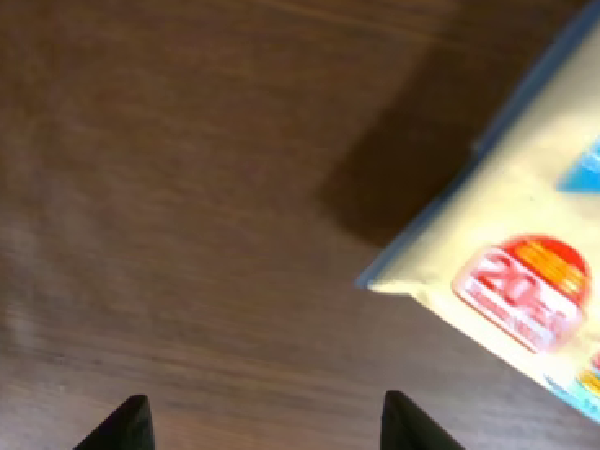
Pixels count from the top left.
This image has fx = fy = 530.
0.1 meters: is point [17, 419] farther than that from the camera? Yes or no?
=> yes
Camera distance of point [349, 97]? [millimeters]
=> The camera is 195 millimeters from point [349, 97].
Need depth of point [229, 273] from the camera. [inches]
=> I'd estimate 8.5 inches.
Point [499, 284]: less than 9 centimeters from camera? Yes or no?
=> no
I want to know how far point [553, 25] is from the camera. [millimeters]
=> Approximately 185 millimeters.
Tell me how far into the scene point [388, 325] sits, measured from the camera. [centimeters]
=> Point [388, 325] sits about 21.9 centimeters away.
